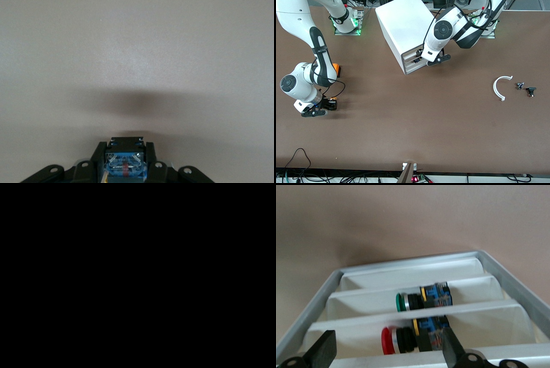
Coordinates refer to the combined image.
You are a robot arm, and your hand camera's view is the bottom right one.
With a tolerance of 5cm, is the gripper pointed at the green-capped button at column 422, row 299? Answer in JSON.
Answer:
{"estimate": true}
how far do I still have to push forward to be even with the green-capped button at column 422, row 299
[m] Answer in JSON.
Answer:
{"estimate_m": 0.085}
